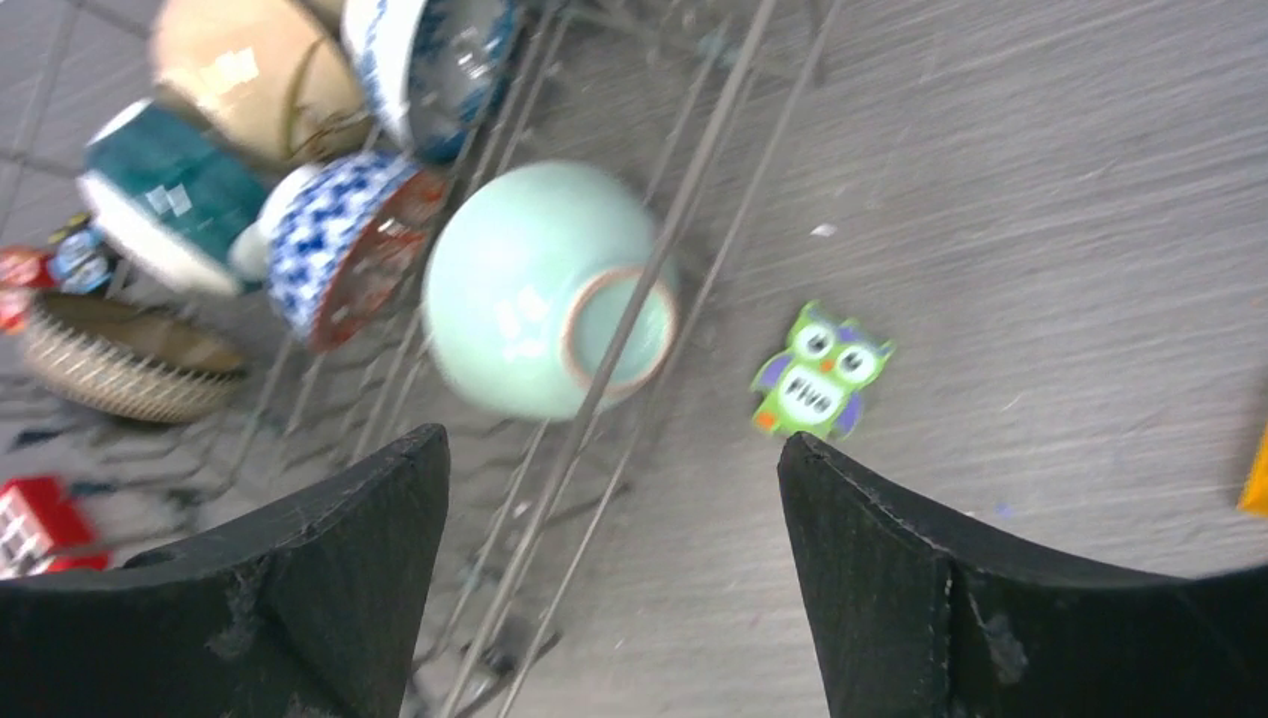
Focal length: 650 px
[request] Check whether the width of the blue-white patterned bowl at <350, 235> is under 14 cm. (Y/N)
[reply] Y
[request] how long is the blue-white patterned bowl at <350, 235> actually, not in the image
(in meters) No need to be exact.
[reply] 0.10 m
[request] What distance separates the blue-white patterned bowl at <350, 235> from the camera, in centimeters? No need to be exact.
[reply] 30 cm
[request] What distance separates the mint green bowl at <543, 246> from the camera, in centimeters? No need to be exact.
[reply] 26 cm
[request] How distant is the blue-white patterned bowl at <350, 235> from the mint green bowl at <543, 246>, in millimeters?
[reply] 103 mm
